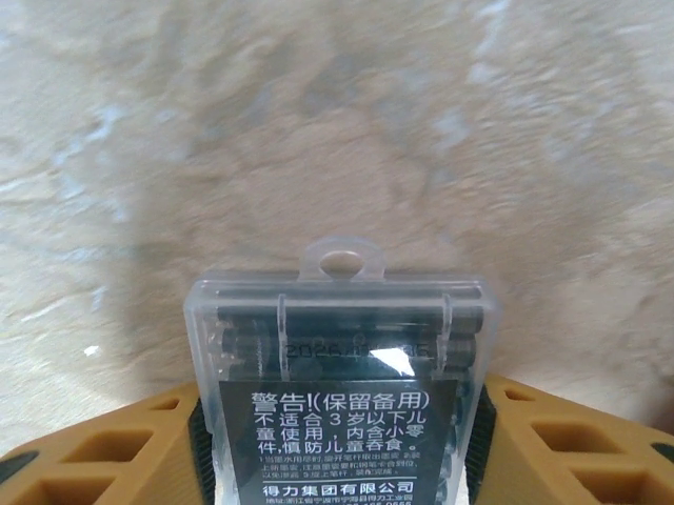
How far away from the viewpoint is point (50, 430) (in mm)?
98

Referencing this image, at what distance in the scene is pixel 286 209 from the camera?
7.4cm

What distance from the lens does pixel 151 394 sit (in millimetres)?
93

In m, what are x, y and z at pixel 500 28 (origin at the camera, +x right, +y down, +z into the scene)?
(0.026, -0.034, 0.062)

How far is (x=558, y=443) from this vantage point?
72mm

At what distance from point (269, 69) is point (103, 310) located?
58 mm

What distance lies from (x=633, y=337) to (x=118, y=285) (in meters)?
0.109

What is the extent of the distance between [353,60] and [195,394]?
7.0cm

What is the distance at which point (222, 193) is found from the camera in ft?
0.237

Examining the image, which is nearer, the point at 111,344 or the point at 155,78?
the point at 155,78

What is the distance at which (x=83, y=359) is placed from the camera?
88mm

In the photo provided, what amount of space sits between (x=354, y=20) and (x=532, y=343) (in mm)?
74

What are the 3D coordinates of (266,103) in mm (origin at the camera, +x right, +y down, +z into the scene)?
(-11, -23, 66)

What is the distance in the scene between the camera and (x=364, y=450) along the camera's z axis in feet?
0.265

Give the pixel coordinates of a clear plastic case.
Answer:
(337,337)

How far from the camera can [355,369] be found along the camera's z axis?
0.074 meters

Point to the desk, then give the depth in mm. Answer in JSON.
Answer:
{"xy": [316, 125], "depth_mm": 68}

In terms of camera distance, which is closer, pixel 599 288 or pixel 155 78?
pixel 155 78
